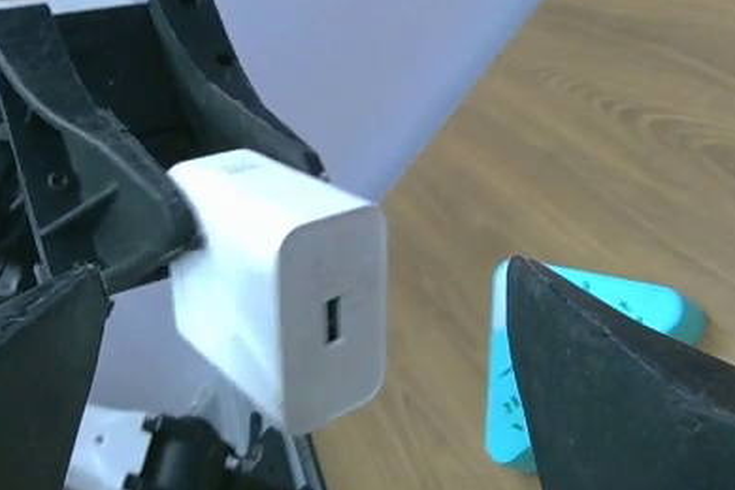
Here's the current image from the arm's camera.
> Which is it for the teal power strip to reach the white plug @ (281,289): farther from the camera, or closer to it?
closer
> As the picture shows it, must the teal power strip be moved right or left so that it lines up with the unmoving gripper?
left
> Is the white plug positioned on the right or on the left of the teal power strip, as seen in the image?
left
